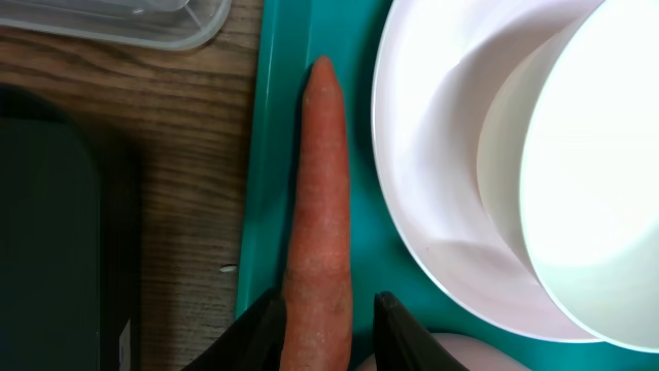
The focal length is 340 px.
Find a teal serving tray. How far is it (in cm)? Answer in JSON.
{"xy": [312, 27], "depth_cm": 12.9}
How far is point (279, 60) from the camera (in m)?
0.12
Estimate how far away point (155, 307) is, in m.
0.14
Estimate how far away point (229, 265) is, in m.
0.14
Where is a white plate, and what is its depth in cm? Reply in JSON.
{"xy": [456, 42], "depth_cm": 13.0}
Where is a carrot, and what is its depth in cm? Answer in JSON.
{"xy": [316, 278], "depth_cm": 12.1}
